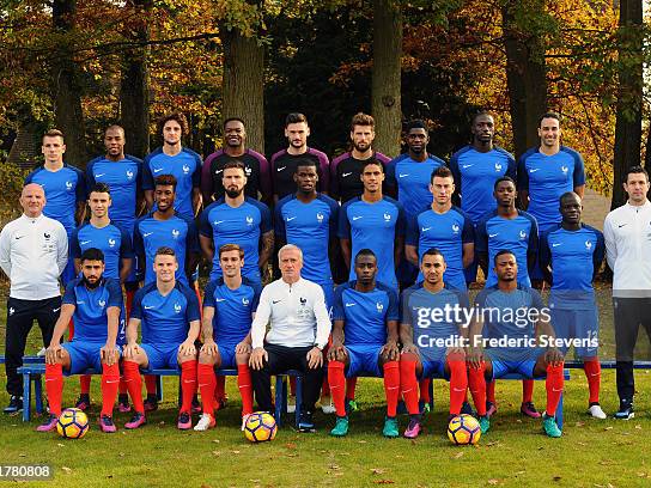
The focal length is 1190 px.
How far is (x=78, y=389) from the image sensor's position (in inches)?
481

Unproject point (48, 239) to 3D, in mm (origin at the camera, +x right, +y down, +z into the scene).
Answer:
(-2470, -37, 10650)

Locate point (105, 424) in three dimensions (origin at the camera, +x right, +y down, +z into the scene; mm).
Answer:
(-1808, 1483, 9831)

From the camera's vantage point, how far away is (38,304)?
34.9 feet

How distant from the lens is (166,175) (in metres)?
10.7

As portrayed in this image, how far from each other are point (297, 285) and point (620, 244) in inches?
110

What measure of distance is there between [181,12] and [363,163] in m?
16.6

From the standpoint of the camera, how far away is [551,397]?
31.3ft

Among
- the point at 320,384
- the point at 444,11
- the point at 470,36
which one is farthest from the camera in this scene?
the point at 470,36

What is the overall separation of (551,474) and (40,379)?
15.8 feet

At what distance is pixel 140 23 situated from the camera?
23.2 m

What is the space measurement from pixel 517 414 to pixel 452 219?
1841mm

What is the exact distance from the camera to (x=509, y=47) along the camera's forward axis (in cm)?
2201

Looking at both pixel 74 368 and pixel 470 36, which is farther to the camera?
pixel 470 36

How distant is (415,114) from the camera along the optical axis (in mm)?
22890

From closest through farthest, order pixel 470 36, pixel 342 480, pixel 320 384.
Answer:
1. pixel 342 480
2. pixel 320 384
3. pixel 470 36

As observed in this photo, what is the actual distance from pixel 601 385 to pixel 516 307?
262 centimetres

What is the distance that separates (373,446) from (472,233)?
88.4 inches

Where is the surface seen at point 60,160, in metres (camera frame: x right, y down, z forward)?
(-2.49, -0.78, 11.21)

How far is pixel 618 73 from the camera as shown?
1975cm

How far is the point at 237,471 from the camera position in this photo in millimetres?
8311

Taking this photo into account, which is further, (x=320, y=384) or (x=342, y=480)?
(x=320, y=384)
